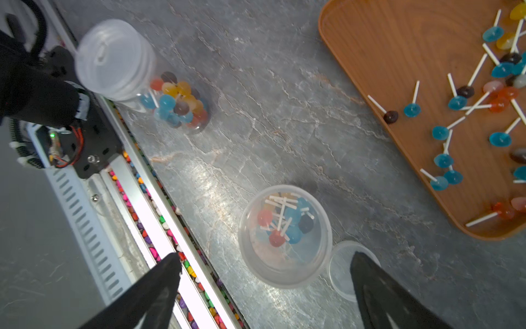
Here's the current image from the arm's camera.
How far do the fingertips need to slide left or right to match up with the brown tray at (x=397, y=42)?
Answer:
right by 0.161 m
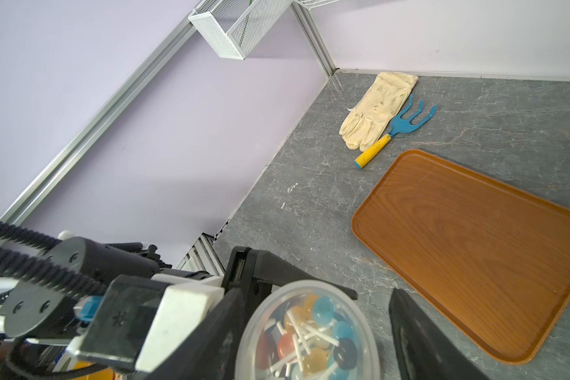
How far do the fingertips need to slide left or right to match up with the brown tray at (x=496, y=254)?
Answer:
right by 0.274 m
